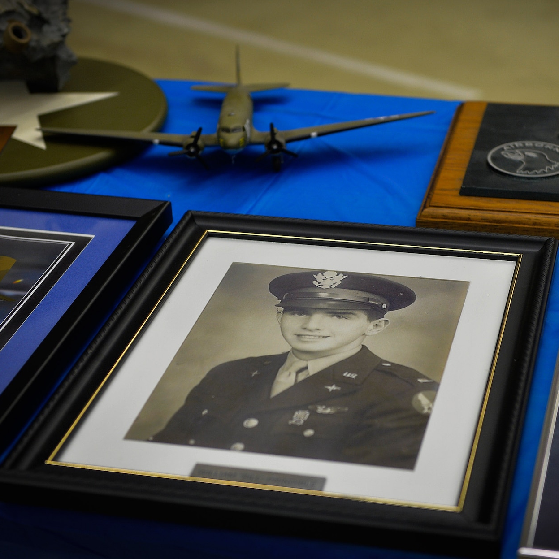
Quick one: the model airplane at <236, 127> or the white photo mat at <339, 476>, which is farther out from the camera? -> the model airplane
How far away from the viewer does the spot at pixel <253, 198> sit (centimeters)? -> 109.0 centimeters
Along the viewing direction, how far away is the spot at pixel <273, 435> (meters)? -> 0.808 meters
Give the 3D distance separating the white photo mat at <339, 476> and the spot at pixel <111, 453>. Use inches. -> 6.6 inches
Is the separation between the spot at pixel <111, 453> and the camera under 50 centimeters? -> no
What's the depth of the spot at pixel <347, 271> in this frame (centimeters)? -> 93.6 centimeters
